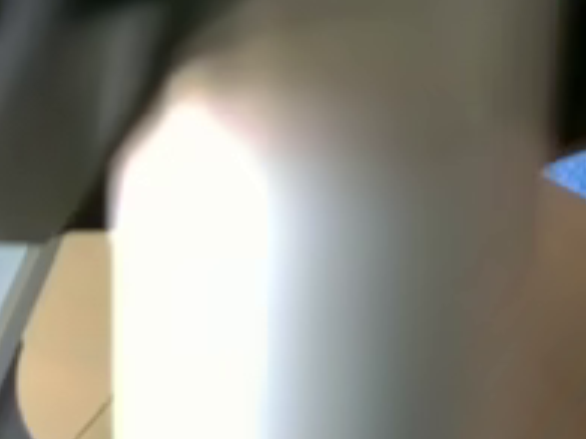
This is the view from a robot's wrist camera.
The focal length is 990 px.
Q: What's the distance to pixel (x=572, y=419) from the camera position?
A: roughly 45.0 cm
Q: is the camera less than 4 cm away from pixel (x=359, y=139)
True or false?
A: false
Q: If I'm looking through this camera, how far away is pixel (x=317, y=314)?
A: roughly 5.9 cm
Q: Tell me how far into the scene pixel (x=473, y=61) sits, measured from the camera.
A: roughly 5.6 cm
